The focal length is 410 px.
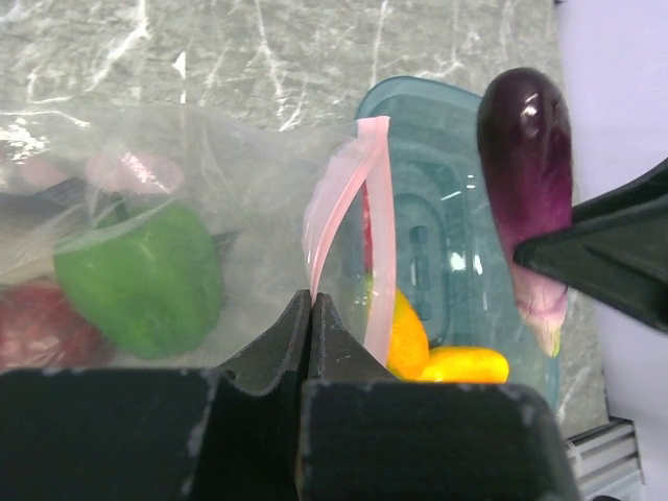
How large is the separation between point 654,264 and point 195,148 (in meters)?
0.335

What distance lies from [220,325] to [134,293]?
81 millimetres

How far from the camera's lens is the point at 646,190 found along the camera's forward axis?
22.8cm

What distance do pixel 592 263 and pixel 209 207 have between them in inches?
11.31

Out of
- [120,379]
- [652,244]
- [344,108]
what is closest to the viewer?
[120,379]

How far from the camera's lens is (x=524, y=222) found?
0.220 meters

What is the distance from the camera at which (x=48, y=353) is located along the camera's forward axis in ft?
0.894

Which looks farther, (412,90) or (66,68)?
(412,90)

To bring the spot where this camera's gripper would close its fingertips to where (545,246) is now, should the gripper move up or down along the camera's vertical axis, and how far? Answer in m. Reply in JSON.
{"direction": "up", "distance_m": 0.021}

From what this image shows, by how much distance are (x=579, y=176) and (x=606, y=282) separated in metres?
0.573

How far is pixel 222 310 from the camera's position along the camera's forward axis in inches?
13.81

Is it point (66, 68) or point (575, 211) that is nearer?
point (575, 211)

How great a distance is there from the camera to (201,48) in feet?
1.225

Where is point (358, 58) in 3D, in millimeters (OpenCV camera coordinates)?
(30, -220, 461)

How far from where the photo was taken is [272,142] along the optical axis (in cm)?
39.5

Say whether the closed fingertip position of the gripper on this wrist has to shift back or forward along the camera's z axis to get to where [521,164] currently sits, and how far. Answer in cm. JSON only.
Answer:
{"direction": "forward", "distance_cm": 5.5}

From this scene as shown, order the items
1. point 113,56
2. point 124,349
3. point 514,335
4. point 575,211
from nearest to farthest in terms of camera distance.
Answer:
point 575,211 → point 124,349 → point 113,56 → point 514,335

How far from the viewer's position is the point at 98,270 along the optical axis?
27.9cm

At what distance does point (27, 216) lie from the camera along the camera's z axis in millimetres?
292

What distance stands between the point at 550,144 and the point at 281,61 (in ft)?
0.990

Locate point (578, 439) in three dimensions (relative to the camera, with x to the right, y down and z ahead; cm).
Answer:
(34.6, 26.3, 56.8)

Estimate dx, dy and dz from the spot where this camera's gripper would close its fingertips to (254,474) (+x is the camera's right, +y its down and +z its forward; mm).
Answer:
(-5, 12, -94)

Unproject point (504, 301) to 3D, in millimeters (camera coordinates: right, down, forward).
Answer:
(222, 62, 526)

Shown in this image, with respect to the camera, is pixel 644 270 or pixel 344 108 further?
pixel 344 108

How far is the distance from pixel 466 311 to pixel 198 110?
1.199ft

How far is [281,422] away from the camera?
5.4 centimetres

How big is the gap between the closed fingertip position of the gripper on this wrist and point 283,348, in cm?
5.8
